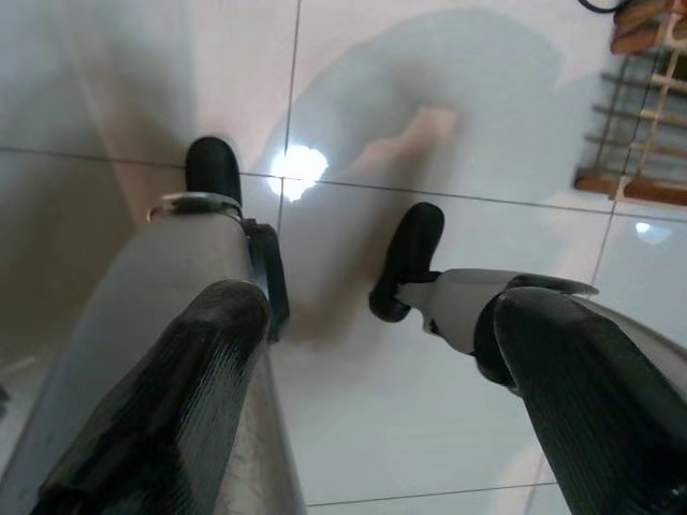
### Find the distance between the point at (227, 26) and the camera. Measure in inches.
I'd say 20.8 inches.

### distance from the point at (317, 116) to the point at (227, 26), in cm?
Approximately 15.2 centimeters.

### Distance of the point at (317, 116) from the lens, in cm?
Looks like 58.5 centimeters.

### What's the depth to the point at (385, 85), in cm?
About 59.5 centimeters.

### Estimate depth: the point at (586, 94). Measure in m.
Roughly 0.664 meters.

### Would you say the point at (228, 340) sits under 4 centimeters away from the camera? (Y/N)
N

